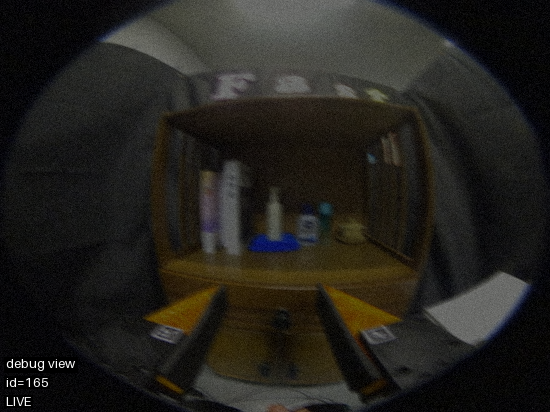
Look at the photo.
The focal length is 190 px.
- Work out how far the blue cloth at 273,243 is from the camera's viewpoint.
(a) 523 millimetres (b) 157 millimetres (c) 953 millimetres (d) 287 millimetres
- (a)
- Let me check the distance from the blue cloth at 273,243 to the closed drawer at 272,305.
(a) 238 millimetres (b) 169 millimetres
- (a)
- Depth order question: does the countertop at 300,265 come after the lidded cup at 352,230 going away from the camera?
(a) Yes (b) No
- (b)
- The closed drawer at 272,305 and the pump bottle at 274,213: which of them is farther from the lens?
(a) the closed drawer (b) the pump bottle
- (b)
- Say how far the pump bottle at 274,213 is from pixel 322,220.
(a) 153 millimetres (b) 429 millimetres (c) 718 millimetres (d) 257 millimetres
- (a)
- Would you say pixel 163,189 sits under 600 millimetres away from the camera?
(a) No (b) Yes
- (b)
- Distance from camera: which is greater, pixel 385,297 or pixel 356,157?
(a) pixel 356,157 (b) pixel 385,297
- (a)
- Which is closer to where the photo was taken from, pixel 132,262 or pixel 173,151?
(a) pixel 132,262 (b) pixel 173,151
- (a)
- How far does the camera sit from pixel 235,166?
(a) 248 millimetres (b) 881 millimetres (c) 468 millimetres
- (c)
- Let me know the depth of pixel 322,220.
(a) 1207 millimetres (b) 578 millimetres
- (b)
